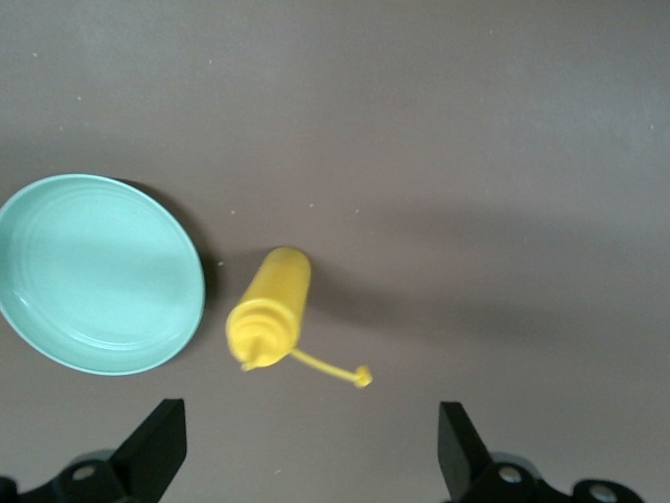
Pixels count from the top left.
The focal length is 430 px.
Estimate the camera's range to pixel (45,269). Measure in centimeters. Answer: 42.2
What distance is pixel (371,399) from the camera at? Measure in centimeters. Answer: 46.4
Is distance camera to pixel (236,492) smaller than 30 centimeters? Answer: No.
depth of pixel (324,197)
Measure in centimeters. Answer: 40.4
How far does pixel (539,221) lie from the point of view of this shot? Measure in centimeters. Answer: 40.7
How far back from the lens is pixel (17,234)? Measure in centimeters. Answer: 40.5
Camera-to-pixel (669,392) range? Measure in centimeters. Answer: 45.6
